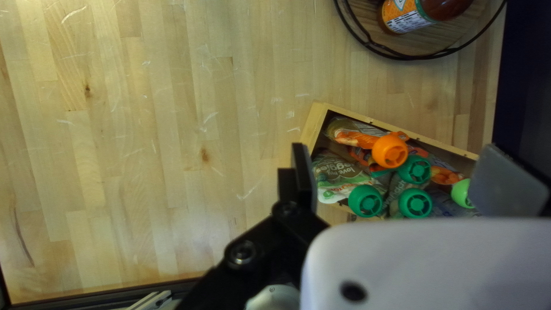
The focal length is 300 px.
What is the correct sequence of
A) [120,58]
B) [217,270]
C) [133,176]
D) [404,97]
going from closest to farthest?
1. [217,270]
2. [120,58]
3. [133,176]
4. [404,97]

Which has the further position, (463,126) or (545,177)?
(463,126)

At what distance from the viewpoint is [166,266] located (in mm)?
466

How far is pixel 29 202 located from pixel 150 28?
0.960ft

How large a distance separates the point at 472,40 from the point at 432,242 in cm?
45.0

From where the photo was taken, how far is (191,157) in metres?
0.434

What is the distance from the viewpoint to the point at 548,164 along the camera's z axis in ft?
1.827

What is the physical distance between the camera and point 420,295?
6.7 cm

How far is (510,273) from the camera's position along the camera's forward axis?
70 mm

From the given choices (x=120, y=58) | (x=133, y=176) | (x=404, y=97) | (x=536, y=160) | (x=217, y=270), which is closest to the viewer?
(x=217, y=270)

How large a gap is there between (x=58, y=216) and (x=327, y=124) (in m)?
0.400

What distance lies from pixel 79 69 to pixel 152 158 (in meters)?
0.146

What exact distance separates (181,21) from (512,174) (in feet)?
1.271

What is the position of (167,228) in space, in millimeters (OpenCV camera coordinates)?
(-154, 117, 453)

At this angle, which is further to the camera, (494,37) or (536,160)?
(536,160)

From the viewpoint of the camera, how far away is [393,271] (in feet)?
0.245

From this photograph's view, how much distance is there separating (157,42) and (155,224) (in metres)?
0.259

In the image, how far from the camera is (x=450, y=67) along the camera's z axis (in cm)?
45.7

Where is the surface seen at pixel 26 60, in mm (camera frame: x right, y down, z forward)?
(-307, -113, 379)

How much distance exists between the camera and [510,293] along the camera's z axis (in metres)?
0.064

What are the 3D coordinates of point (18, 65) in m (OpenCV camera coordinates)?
(-0.316, -0.107, 0.379)

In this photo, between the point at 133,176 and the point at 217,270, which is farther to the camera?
the point at 133,176

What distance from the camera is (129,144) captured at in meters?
0.419
